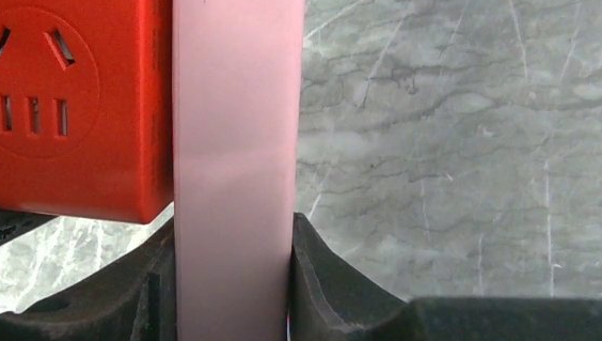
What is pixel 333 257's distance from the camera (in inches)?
4.02

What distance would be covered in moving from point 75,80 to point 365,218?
135mm

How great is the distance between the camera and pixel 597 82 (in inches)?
6.79

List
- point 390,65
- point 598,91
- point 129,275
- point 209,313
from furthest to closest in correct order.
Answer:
point 390,65
point 598,91
point 209,313
point 129,275

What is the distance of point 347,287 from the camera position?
0.085 metres

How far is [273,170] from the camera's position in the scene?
0.100 m

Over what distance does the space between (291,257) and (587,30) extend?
0.142 m

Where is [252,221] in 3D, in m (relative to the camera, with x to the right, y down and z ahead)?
(-0.011, 0.011, 0.103)

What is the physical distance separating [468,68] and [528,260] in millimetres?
75

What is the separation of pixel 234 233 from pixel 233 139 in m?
0.022

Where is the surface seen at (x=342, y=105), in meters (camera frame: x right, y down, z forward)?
(0.017, -0.028, 0.201)

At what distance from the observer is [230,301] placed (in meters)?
0.109

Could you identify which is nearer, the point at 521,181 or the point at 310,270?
the point at 310,270

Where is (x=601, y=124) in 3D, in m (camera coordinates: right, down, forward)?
(0.105, -0.016, 0.171)

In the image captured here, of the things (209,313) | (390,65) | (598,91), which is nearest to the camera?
(209,313)

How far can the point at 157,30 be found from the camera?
89mm

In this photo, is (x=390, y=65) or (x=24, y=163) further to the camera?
(x=390, y=65)

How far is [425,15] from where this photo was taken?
0.192 metres

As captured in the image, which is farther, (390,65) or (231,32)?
(390,65)

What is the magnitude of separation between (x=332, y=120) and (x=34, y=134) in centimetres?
13.1

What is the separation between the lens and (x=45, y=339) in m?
0.044

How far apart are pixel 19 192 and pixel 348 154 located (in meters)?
0.132

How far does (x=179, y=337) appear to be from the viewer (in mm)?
110
